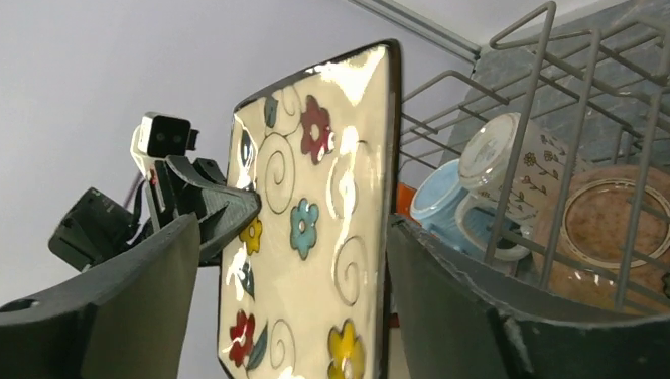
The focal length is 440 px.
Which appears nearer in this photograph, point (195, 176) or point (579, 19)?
point (195, 176)

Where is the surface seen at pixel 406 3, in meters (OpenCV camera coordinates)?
(0.136, -0.358, 0.839)

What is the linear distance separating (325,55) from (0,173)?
2.033ft

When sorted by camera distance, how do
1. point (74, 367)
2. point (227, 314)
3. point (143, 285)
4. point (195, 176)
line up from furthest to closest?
point (195, 176), point (227, 314), point (143, 285), point (74, 367)

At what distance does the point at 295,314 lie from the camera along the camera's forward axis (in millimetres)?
252

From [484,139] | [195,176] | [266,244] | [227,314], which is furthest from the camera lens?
[484,139]

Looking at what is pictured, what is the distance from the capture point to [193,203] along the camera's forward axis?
0.369m

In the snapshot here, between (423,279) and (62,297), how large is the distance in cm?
7.8

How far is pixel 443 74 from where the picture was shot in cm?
75.5

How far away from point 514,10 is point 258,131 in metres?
0.594

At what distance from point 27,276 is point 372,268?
78.0 cm

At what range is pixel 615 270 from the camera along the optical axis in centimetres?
30.5

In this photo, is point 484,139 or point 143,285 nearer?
point 143,285

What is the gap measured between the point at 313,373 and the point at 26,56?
2.516 feet

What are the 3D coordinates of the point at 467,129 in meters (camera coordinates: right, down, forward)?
(0.232, -0.107, 0.787)

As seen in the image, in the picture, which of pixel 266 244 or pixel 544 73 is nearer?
pixel 266 244

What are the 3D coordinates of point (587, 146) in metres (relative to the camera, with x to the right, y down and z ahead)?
(0.290, -0.050, 0.525)

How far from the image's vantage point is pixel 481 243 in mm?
469

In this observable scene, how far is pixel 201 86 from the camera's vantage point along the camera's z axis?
0.777 m

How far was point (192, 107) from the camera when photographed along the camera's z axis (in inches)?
30.52

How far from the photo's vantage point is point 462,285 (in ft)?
0.290

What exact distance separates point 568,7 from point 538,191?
39.9 centimetres

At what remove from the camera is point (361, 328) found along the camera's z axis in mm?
195
